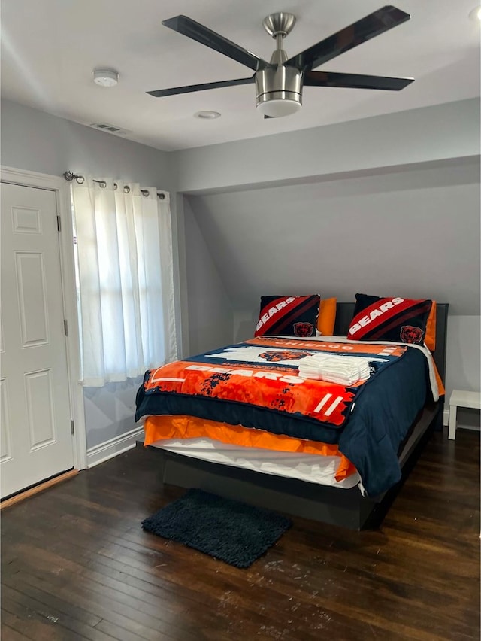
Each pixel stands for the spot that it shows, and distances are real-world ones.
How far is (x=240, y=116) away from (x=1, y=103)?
149 cm

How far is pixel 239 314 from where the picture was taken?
5238 mm

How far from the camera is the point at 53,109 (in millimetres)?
2996

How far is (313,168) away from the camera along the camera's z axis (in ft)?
11.7

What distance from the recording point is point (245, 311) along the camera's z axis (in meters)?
5.19

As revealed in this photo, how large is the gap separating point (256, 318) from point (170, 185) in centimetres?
170

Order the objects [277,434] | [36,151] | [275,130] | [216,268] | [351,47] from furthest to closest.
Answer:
1. [216,268]
2. [275,130]
3. [36,151]
4. [277,434]
5. [351,47]

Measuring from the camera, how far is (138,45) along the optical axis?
2170 millimetres

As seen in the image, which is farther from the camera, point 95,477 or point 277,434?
point 95,477

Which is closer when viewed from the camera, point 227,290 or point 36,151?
point 36,151

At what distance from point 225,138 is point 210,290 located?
5.17 ft

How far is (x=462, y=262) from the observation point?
3725 millimetres

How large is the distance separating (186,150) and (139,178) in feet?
1.83

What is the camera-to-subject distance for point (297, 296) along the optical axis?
4.71 metres

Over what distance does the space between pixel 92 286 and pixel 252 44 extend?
189 centimetres

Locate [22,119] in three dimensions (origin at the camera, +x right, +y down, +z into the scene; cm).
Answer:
(-135, -124, 289)

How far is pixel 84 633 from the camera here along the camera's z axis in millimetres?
1840

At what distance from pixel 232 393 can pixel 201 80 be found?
5.71ft

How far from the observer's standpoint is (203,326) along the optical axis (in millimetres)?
4730

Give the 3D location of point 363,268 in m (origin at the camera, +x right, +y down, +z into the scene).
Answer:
(1.09, -0.46, 4.16)

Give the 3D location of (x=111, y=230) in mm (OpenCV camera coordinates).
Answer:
(-939, -654, 3412)

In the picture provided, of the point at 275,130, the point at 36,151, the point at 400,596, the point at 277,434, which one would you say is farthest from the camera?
the point at 275,130

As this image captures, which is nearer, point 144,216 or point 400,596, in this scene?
point 400,596
